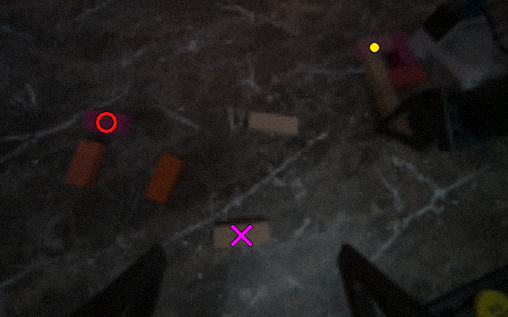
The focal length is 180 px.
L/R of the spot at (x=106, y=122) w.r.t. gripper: Left.
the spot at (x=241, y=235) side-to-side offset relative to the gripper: 0.01 meters left.
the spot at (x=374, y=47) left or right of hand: Right.
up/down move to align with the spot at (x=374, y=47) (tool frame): 0.10 meters up.
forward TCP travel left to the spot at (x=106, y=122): 0.19 meters.
